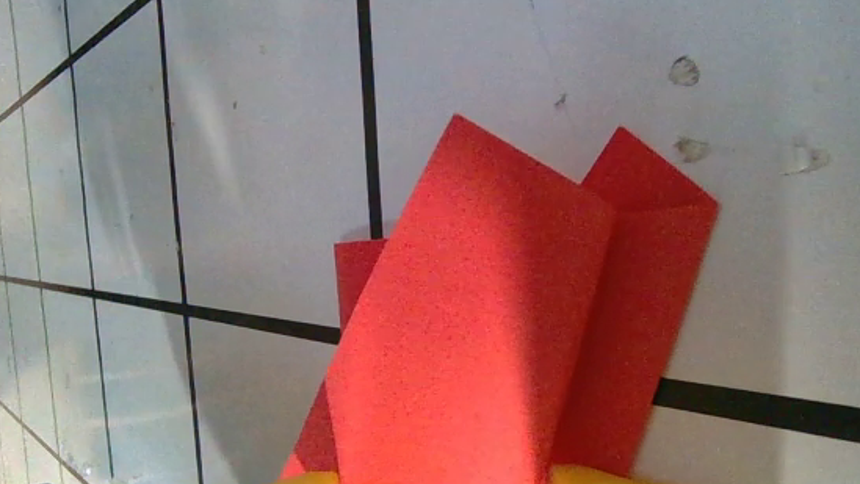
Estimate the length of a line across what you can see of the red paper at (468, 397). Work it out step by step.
Actual size ≈ 3.4 cm
Edge pixels: (334, 362), (555, 421)
Size in pixels = √((555 − 334)² + (421 − 362)²) = 229 px
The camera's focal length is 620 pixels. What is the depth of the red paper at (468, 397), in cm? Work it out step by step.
Distance from the camera = focal length × actual size ÷ size in pixels = 620 × 3.4 ÷ 229 = 9.2 cm
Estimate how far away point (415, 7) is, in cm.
10.9
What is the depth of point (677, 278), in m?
0.08
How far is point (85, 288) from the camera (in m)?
0.28
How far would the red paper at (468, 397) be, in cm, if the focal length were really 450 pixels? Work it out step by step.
Distance from the camera = focal length × actual size ÷ size in pixels = 450 × 3.4 ÷ 229 = 6.7 cm
